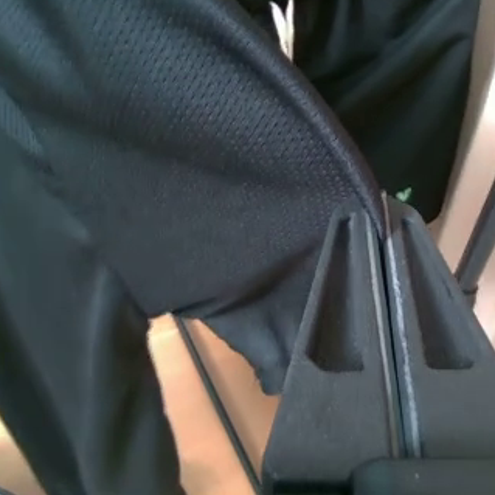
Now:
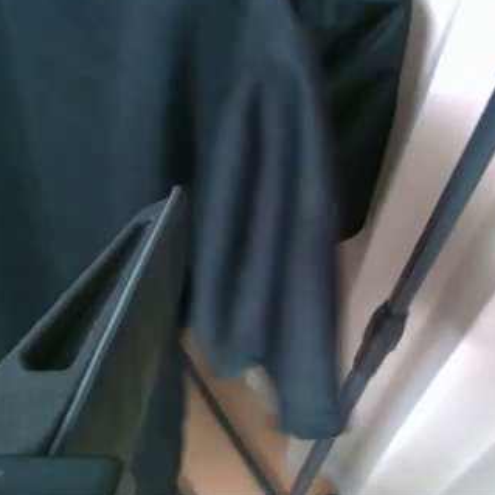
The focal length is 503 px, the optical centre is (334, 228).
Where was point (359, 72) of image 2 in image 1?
[426, 40]
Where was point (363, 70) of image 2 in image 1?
[431, 38]
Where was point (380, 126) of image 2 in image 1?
[453, 100]
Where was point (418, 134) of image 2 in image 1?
[494, 106]
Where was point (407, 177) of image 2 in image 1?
[484, 155]
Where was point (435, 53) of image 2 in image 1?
out of view
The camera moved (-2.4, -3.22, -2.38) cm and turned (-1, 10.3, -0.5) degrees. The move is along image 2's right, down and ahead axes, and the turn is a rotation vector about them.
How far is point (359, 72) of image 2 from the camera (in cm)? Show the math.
In image 1: (426, 40)
Lens distortion: small
Without the rotation = (426, 40) rotated by (1, -10.3, 0.5) degrees = (337, 34)
Disparity in y = 34 − 72 = -38 px
Pixels from centre = 34 − 228 = -194 px
Depth = (focal length × move down − pixels from centre × move ahead) / disparity = (503 × (-3.22) − (-194) × (-2.38)) / (-38) = (-1619.66 − 461.72) / (-38) = -2081.38 / (-38) = 54.8 cm
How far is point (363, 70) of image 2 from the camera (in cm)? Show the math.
In image 1: (431, 38)
Lens distortion: small
Without the rotation = (431, 38) rotated by (1, -10.3, 0.5) degrees = (341, 32)
Disparity in y = 32 − 70 = -38 px
Pixels from centre = 32 − 228 = -196 px
Depth = (focal length × move down − pixels from centre × move ahead) / disparity = (503 × (-3.22) − (-196) × (-2.38)) / (-38) = (-1619.66 − 466.48) / (-38) = -2086.14 / (-38) = 54.9 cm
